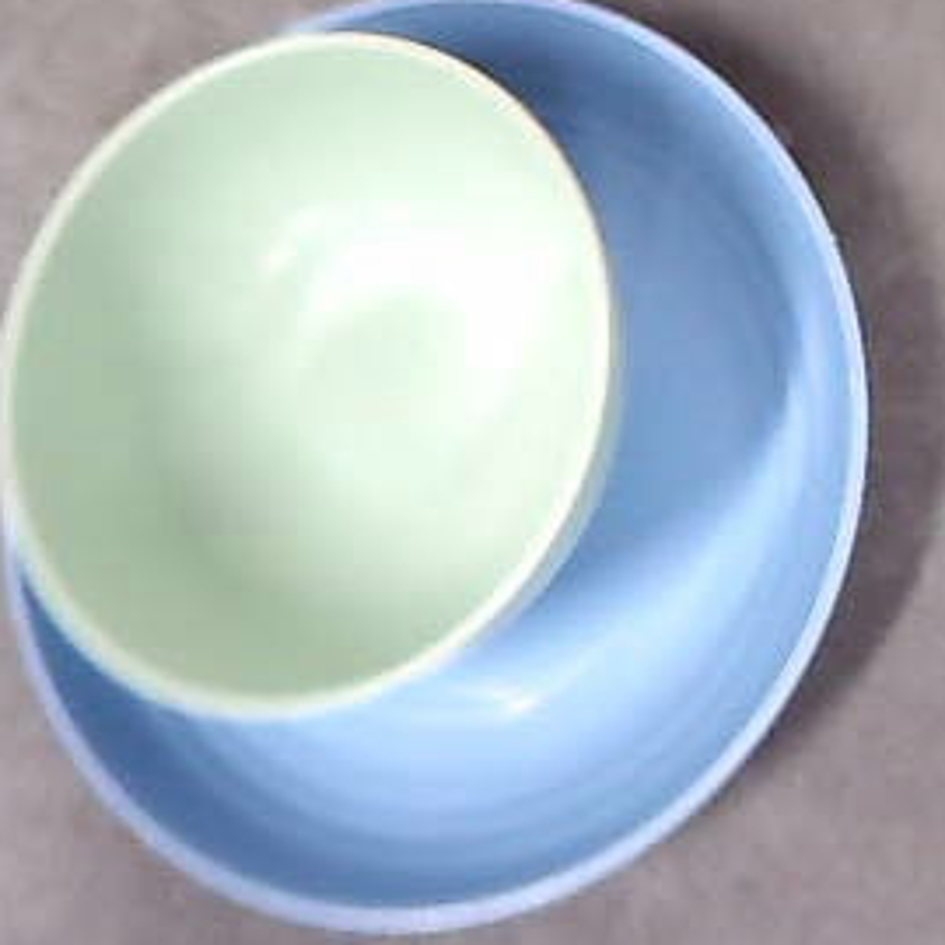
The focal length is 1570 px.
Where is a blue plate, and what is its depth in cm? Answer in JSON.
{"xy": [460, 799], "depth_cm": 32.8}
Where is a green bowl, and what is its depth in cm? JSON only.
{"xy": [306, 386], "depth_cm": 35.8}
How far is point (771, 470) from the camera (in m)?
0.319
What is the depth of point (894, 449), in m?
0.315
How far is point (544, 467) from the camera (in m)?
0.314
